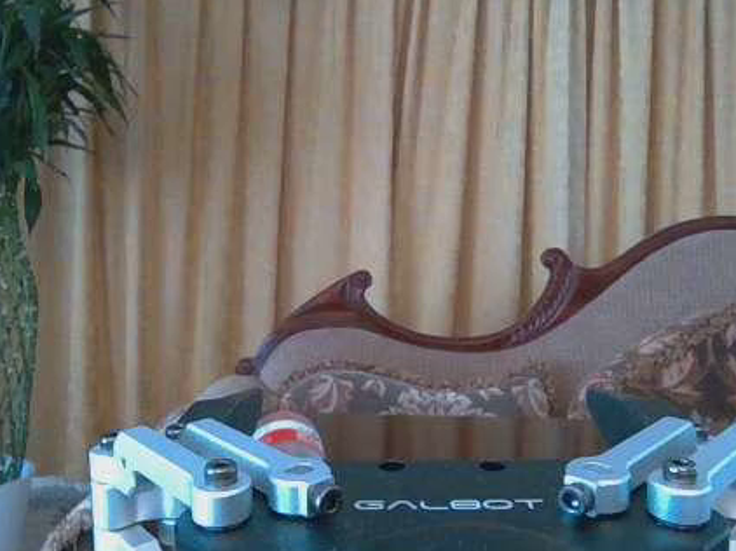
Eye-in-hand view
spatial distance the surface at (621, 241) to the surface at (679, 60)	0.7 m
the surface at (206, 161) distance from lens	2.5 m
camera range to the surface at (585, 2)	2.4 m
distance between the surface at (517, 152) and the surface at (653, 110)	0.5 m
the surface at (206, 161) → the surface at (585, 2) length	1.5 m
